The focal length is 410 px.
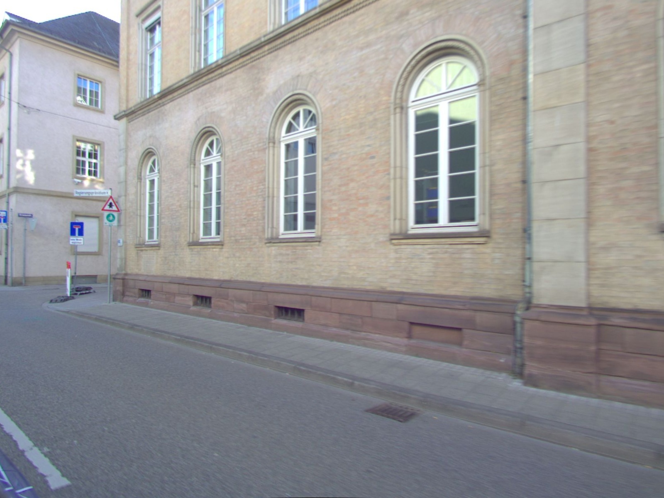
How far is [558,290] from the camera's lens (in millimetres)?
4774

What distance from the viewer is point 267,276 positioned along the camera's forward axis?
28.0 ft

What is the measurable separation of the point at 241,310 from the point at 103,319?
3.73 m

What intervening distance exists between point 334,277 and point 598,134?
14.2 feet

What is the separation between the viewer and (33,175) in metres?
21.4

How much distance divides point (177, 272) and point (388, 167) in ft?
22.0

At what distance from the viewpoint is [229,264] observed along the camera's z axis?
9.39 m

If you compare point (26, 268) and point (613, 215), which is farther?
point (26, 268)

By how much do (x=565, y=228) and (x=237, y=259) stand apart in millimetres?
6504

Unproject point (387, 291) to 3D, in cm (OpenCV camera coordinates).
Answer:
(88, 65, 659)

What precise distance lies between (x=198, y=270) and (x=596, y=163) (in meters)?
8.52

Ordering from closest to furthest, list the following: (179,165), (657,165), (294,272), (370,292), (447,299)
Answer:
(657,165)
(447,299)
(370,292)
(294,272)
(179,165)

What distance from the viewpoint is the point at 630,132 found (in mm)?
4483

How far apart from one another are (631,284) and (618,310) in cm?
29

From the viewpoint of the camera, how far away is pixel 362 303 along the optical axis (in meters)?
6.87

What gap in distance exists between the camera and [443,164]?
248 inches

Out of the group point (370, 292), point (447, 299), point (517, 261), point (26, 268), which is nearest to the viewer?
point (517, 261)

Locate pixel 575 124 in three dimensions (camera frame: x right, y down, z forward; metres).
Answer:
(2.70, -1.34, 4.68)

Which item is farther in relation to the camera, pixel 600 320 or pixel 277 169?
pixel 277 169

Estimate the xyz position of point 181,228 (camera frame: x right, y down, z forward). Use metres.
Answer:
(-3.94, -0.52, 10.73)

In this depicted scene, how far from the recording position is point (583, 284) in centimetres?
462

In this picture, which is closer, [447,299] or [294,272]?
[447,299]

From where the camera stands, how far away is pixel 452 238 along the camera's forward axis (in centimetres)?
596
